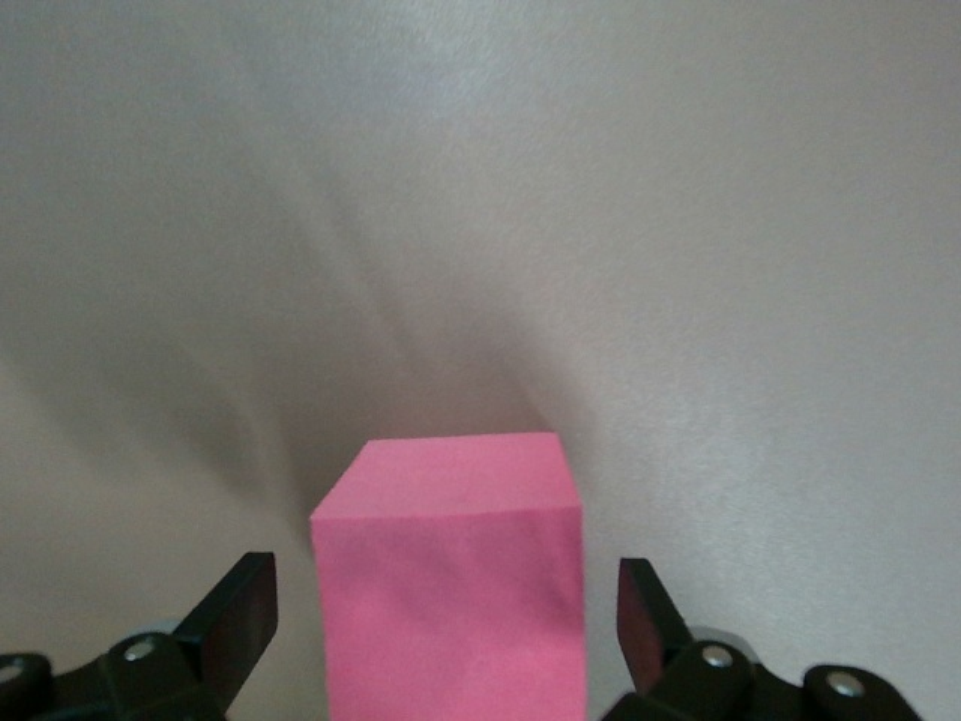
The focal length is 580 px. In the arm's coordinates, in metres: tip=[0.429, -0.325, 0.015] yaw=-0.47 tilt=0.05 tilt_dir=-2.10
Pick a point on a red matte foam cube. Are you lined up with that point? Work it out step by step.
Red matte foam cube: at (451, 579)
Spot straight below the gripper: (448, 587)
Offset right in the image ≈ 0.003 m
Offset up in the image ≈ 0.022 m
Image right, in the arm's axes = (cos(yaw), sin(yaw)) = (cos(-0.47), sin(-0.47)) = (0.892, -0.453)
Image up, in the arm's axes = (-sin(yaw), cos(yaw)) = (0.453, 0.892)
Move = offset right × image right + offset up × image up = 0.003 × (0.892, -0.453) + 0.022 × (0.453, 0.892) = (0.013, 0.018) m
New position = tip + move = (0.429, -0.325) + (0.013, 0.018) = (0.442, -0.307) m
Length of the move = √(0.013² + 0.018²) = 0.022 m
Lined up (within 0.02 m)? 0.022 ≥ 0.02, so no
